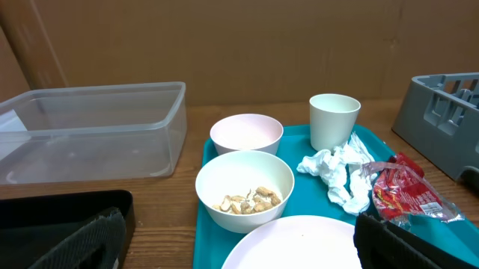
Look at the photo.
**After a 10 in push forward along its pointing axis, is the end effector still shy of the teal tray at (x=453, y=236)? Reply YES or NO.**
NO

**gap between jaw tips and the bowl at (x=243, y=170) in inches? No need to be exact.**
about 9 in

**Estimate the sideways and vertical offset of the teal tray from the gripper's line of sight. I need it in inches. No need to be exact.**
right by 9 in / down by 6 in

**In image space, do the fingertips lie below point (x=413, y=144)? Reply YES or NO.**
YES

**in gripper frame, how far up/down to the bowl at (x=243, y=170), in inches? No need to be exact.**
down by 5 in

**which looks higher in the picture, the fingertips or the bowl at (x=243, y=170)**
the bowl at (x=243, y=170)

